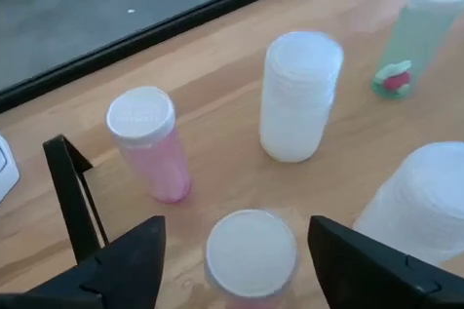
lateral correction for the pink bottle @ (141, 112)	left
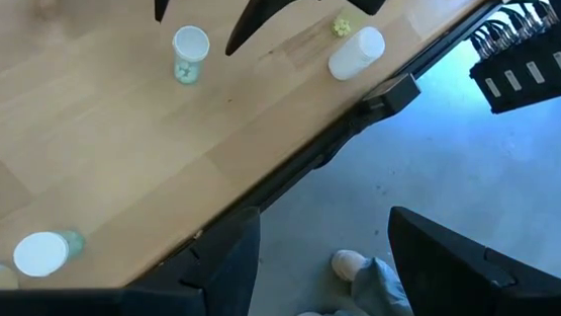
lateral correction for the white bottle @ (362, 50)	right
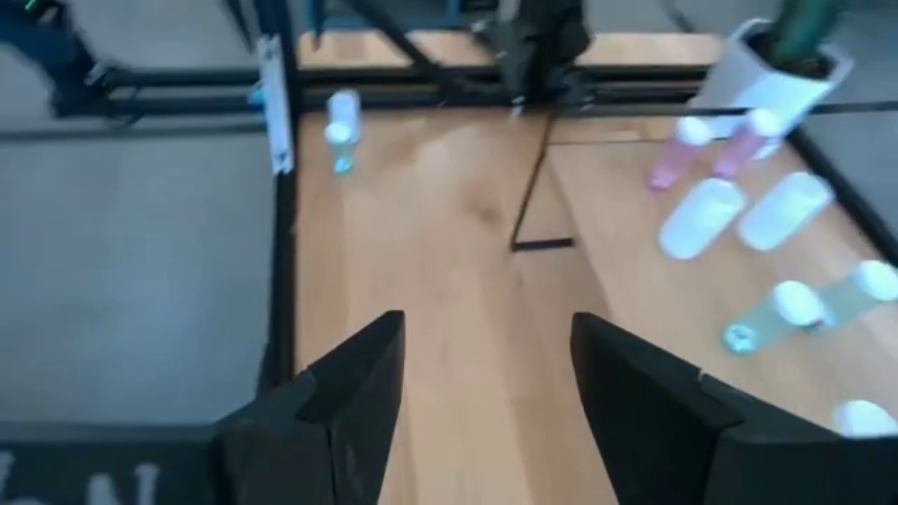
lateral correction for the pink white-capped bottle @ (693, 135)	right
